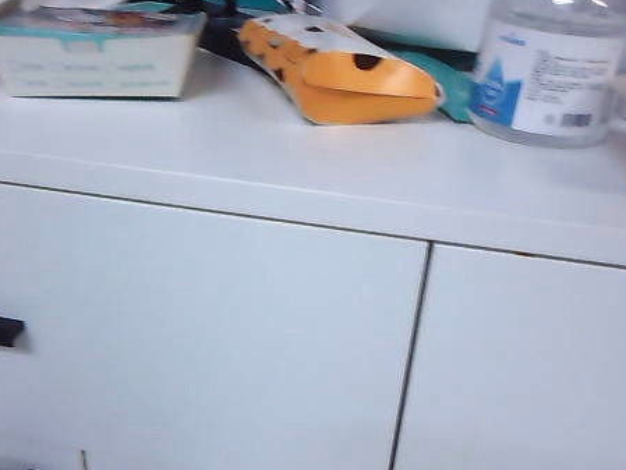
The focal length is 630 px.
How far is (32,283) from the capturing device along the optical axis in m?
0.36

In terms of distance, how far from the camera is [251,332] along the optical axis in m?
0.35

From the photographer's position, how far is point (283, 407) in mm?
373

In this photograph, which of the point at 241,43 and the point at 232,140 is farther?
the point at 241,43

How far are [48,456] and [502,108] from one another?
371 millimetres

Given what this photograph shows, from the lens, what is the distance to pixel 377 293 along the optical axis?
327 mm

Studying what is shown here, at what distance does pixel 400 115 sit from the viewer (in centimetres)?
39.8

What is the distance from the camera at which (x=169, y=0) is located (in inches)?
24.72

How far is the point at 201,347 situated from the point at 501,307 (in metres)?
0.17

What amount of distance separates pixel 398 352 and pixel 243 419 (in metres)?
0.11

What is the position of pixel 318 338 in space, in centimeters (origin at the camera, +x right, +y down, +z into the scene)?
(0.3, 5.6, 34.5)

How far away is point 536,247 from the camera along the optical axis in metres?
0.30

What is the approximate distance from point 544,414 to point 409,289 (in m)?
0.10

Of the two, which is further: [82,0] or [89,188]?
[82,0]

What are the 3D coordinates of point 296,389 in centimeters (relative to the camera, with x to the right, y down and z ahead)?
(-1.0, 8.9, 36.4)

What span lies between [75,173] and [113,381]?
135mm

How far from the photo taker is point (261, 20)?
1.519ft

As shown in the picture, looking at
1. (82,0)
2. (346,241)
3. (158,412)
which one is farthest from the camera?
(82,0)

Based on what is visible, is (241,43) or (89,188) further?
(241,43)

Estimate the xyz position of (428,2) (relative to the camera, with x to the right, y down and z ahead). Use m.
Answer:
(0.088, -0.178, 0.490)

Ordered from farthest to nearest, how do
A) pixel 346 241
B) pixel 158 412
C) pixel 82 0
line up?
pixel 82 0, pixel 158 412, pixel 346 241

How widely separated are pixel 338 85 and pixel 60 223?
17.6 cm

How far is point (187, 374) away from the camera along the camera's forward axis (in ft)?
1.22
